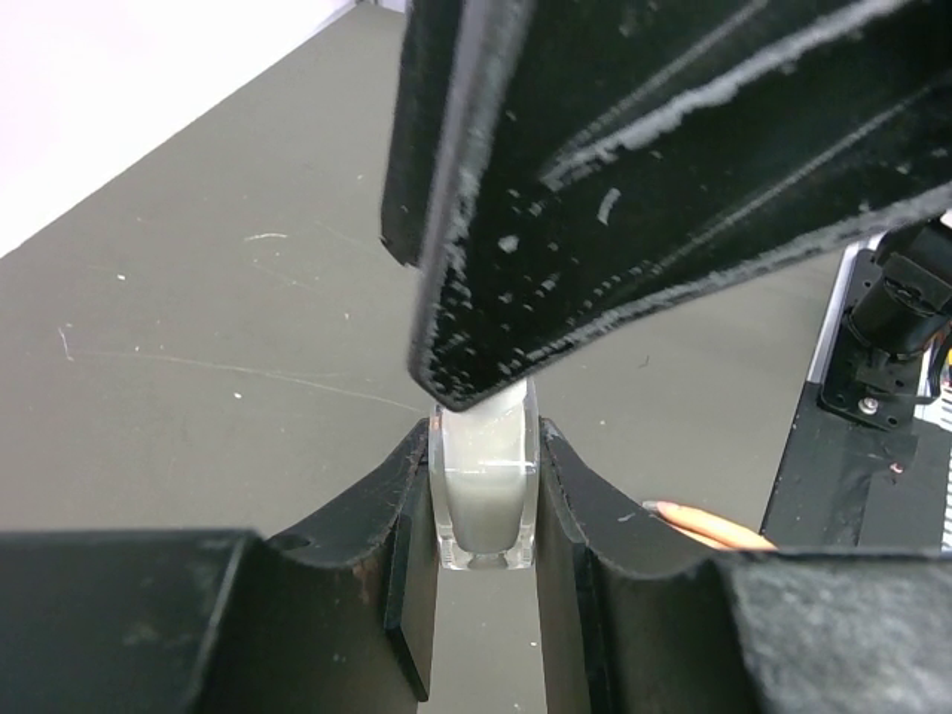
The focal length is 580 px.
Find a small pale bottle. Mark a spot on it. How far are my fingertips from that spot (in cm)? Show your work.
Where the fingertips would meet: pixel (487, 432), depth ≈ 14.9 cm
Small pale bottle: pixel (484, 446), depth ≈ 10.4 cm
Forward = object depth − fingertip depth = 10.4 − 14.9 = -4.5 cm
Right of the fingertips ≈ -0.1 cm
Down from the fingertips ≈ -0.3 cm
Straight-line distance = √(forward² + right² + down²) = √((-4.5)² + (-0.1)² + (-0.3)²) = 4.5 cm
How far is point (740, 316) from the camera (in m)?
0.523
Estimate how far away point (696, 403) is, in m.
0.472
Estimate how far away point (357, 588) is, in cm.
5.6
